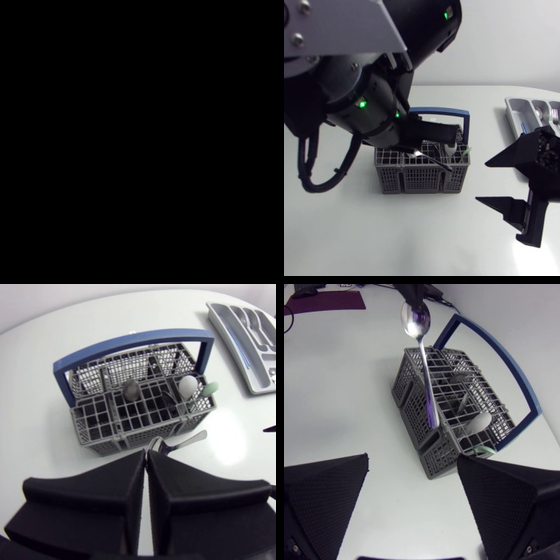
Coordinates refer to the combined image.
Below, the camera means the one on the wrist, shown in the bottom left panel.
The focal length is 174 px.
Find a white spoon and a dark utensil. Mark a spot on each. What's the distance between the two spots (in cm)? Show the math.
White spoon: pixel (189, 384), depth ~ 24.5 cm
Dark utensil: pixel (132, 390), depth ~ 25.1 cm
Difference across the image ~ 8.2 cm
Depth difference = 25.1 - 24.5 = 0.6 cm
Distance = sqrt(difference across the image**2 + depth difference**2) = sqrt(8.2**2 + 0.6**2) = 8.2 cm
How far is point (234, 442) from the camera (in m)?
0.360
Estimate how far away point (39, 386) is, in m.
0.406
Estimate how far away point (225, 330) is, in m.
0.442
